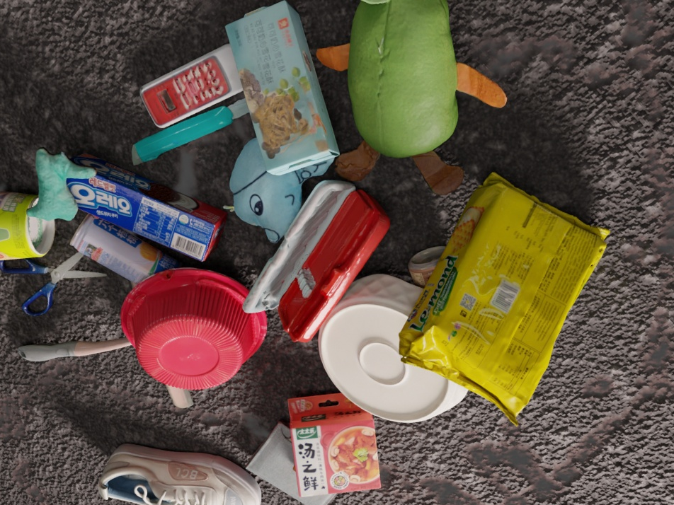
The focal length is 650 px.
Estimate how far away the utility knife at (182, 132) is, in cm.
79.3
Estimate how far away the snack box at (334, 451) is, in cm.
88.1
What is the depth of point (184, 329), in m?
0.81
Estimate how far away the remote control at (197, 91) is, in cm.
76.9
